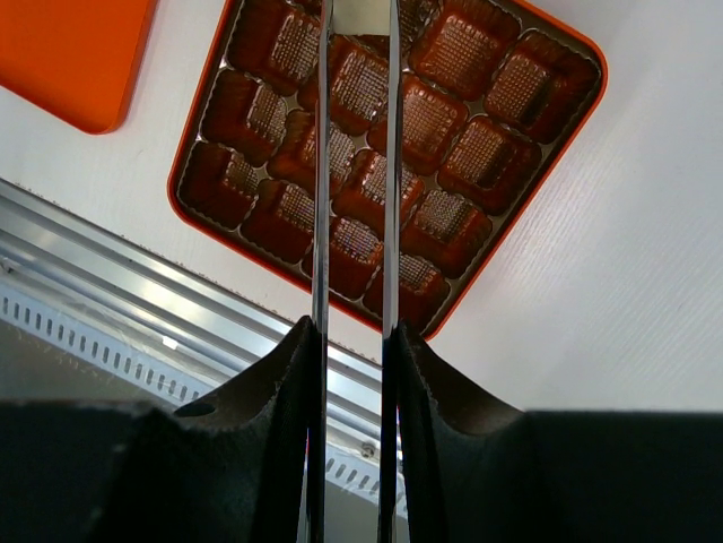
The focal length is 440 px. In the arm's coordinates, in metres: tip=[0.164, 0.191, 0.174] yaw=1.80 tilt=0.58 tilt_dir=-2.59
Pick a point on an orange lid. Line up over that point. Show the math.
Orange lid: pixel (71, 53)
Where the gripper would land: (405, 226)
Error right in the image ≈ -0.230 m
Error up in the image ≈ 0.107 m
Image right, in the arm's axes = (cos(yaw), sin(yaw)) = (cos(1.80), sin(1.80)) = (-0.227, 0.974)
Image up, in the arm's axes = (-sin(yaw), cos(yaw)) = (-0.974, -0.227)
Move = error right × image right + error up × image up = -0.230 × (-0.227, 0.974) + 0.107 × (-0.974, -0.227) = (-0.052, -0.248) m
Goal = tip + move = (0.164, 0.191) + (-0.052, -0.248) = (0.112, -0.057) m
Length of the move = √((-0.052)² + (-0.248)²) = 0.253 m
Lined up to begin with (within 0.02 m)? 0.253 ≥ 0.02, so no
